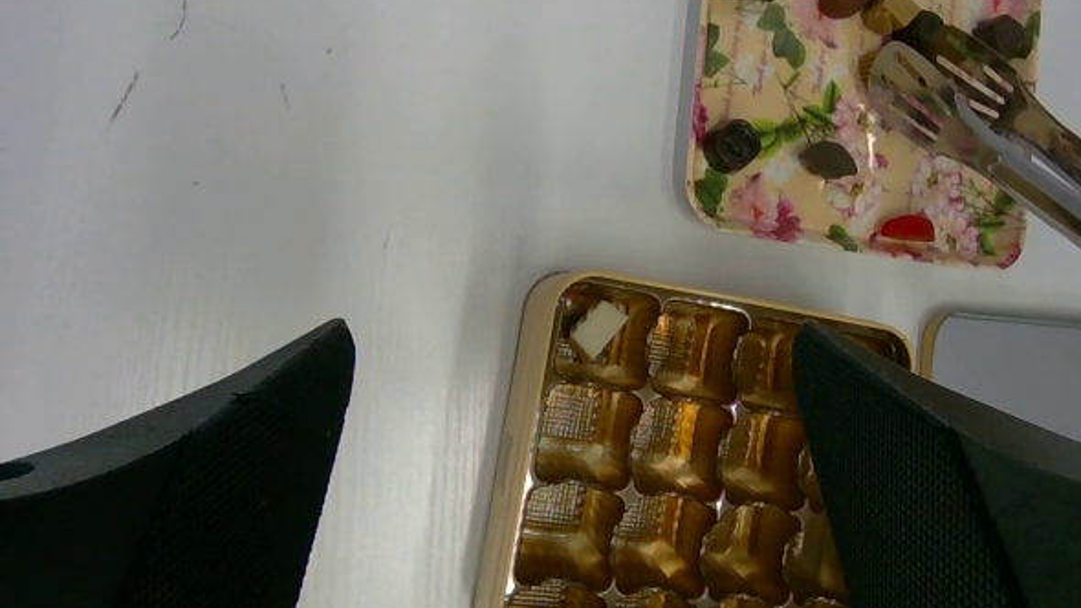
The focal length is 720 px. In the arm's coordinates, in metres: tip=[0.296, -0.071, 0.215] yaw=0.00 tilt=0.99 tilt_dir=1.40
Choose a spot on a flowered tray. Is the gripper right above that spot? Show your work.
Flowered tray: pixel (779, 65)
Spot straight below the gripper: (469, 331)
Error right in the picture ≈ 0.161 m
Error up in the picture ≈ 0.143 m
Picture right, in the arm's axes = (cos(yaw), sin(yaw)) = (cos(0.00), sin(0.00)) = (1.000, 0.000)
Picture up, in the arm's axes = (-sin(yaw), cos(yaw)) = (0.000, 1.000)
Move = error right × picture right + error up × picture up = 0.161 × (1.000, 0.000) + 0.143 × (0.000, 1.000) = (0.161, 0.143) m
New position = tip + move = (0.296, -0.071) + (0.161, 0.143) = (0.457, 0.072) m
Distance to move = √(0.161² + 0.143²) = 0.215 m
Lined up (within 0.02 m)? 0.215 ≥ 0.02, so no
